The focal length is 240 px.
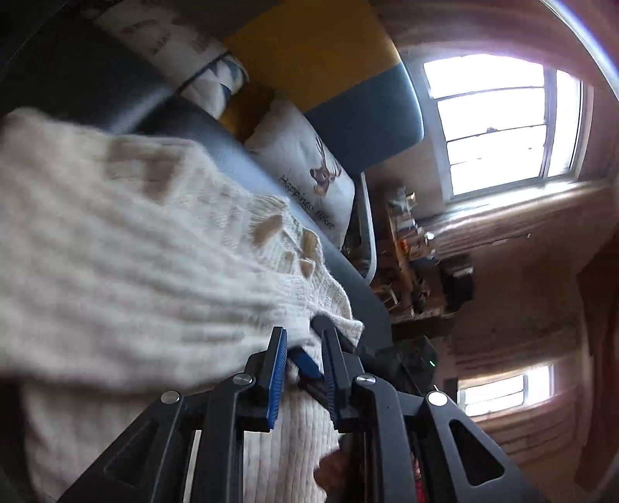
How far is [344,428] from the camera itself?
70 mm

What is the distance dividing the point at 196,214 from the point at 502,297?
3.27 meters

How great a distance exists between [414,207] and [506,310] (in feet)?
6.85

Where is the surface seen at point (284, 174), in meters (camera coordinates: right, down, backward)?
(-0.054, -0.250, -0.594)

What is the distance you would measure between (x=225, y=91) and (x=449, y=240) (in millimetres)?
1652

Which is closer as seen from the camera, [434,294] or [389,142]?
[389,142]

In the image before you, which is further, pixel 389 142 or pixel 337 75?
pixel 389 142

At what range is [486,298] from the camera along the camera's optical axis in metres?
2.34

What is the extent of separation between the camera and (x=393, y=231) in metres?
1.23

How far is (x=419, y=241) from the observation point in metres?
1.39

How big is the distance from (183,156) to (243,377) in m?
0.17

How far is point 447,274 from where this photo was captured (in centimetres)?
230.8

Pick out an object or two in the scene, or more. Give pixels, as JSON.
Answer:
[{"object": "cluttered shelf", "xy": [410, 263]}, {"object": "cream knitted sweater", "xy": [128, 248]}]

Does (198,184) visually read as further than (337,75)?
No

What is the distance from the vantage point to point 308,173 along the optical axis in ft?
2.13

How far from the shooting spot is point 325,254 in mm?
447

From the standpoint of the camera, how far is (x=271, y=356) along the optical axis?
0.10 meters

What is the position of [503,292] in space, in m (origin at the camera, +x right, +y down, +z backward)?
(2.462, 0.283, -2.190)
